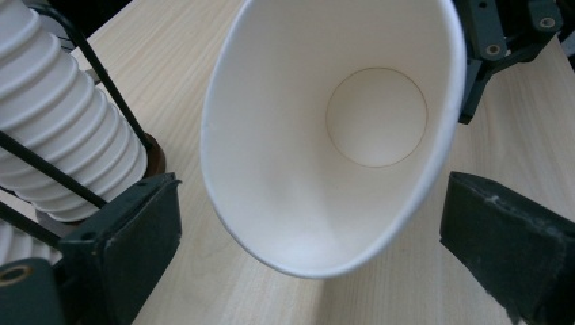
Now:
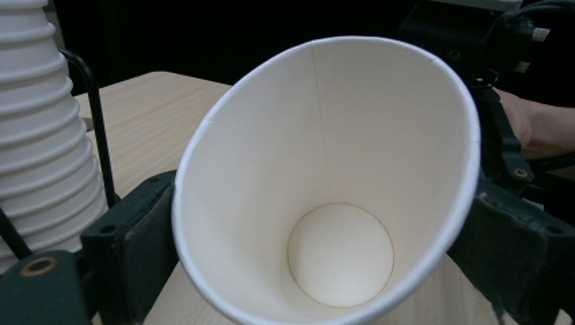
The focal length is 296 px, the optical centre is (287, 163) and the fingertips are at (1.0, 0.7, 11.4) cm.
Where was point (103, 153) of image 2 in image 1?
[119, 101]
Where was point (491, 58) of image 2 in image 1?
out of view
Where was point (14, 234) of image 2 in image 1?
[78, 187]
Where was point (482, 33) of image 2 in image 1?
out of view
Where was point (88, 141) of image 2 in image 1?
[101, 92]
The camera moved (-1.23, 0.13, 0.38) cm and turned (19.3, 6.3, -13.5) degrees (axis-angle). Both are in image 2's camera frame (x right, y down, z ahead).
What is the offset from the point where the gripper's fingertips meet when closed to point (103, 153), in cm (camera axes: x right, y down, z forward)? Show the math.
Match in image 1: (119, 101)
Lens distortion: small
Corrected for the turn = (119, 101) rotated by (-19.3, -6.3, 13.5) degrees = (89, 157)
Disparity in x = 89 - 103 = -14 px
Pixels from centre = 89 - 287 = -198 px
Depth = (focal length * move right - pixels from centre * move ahead) / disparity = (296 * (-1.23) - (-198) * 0.38) / (-14) = (-364.08 - (-75.24)) / (-14) = -288.84 / (-14) = 20.6 cm
Right of the camera: about -13.0 cm
Down from the camera: about -0.7 cm
From the fingertips = (right, down, depth) - fingertips = (-13.0, -0.7, 20.6) - (1.0, 0.7, 11.4) = (-14.0, -1.4, 9.2) cm
Between the fingers? no
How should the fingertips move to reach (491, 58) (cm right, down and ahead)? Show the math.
Match in image 1: out of view, so can't triangulate
Estimated depth: about 15.2 cm
Right of the camera = (x - centre x) * depth / focal length = (491 - 287) * 15.2 / 296 = 10.5 cm
Down from the camera = (y - centre y) * depth / focal length = (58 - 163) * 15.2 / 296 = -5.4 cm
From the fingertips = (right, down, depth) - fingertips = (10.5, -5.4, 15.2) - (1.0, 0.7, 11.4) = (9.5, -6.1, 3.8) cm
Between the fingers? no
